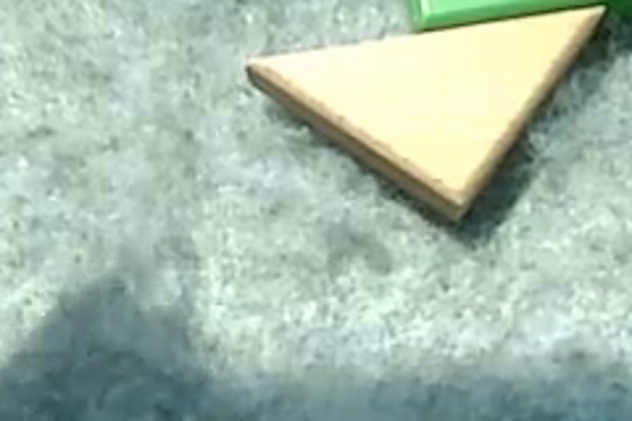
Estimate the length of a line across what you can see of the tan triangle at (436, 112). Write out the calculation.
Physical size ≈ 2.6 cm
Opposite edges: (424, 31), (453, 221)
Size in the image = √((453 - 424)² + (221 - 31)²) = 192 px
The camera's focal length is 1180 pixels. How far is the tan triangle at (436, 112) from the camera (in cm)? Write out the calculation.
Depth = focal length · physical size / size in the image = 1180 · 2.6 / 192 = 16.0 cm
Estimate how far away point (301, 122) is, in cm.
16.4
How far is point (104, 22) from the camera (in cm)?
17.0
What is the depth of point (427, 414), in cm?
15.3
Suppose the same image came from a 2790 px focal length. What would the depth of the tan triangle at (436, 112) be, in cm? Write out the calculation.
Depth = focal length · physical size / size in the image = 2790 · 2.6 / 192 = 37.8 cm
